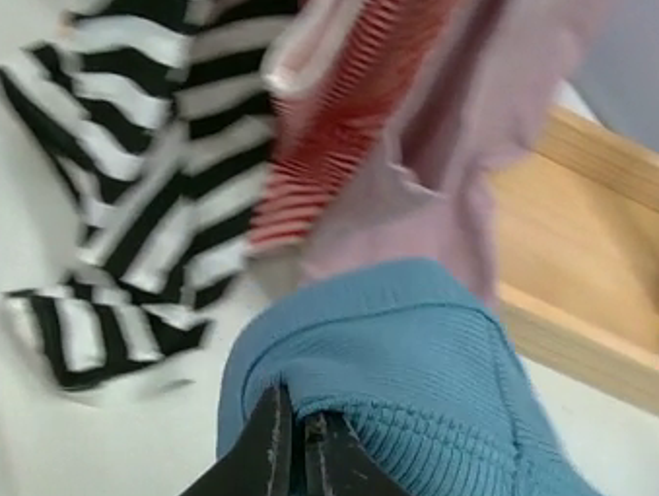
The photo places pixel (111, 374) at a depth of 46.4 centimetres.
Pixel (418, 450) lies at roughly 12.9 centimetres from the camera.
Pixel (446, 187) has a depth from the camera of 38.3 centimetres.
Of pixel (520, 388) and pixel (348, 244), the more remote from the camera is pixel (348, 244).
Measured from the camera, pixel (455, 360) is 15.1 centimetres away.
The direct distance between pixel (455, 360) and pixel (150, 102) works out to 27.3 centimetres.
